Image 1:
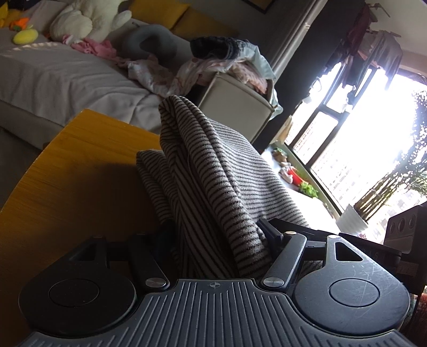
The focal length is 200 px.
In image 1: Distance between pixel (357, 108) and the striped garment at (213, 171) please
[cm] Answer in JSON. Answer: {"result_cm": 313.4}
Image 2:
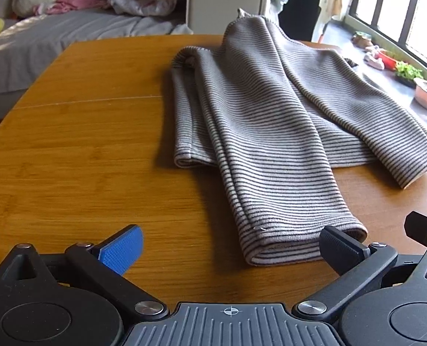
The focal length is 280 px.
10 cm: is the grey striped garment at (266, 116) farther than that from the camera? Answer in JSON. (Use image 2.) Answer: {"result": true}
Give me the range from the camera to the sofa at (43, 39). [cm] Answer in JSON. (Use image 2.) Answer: {"result_cm": 80.1}
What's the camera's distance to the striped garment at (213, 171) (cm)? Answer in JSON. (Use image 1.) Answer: {"result_cm": 11.8}
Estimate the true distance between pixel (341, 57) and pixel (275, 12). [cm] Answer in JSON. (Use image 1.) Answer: {"result_cm": 135.6}
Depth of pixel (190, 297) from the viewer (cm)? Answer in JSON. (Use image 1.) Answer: {"result_cm": 5.4}
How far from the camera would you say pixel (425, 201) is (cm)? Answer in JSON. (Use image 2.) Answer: {"result_cm": 21.3}
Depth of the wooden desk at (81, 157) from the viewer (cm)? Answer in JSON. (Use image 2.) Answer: {"result_cm": 23.4}
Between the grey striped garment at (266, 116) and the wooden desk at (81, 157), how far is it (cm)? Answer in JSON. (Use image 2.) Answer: {"result_cm": 18.1}
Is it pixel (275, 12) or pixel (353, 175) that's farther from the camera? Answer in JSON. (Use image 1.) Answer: {"result": "pixel (353, 175)"}
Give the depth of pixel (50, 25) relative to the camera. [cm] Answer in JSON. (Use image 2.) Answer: {"result_cm": 86.9}
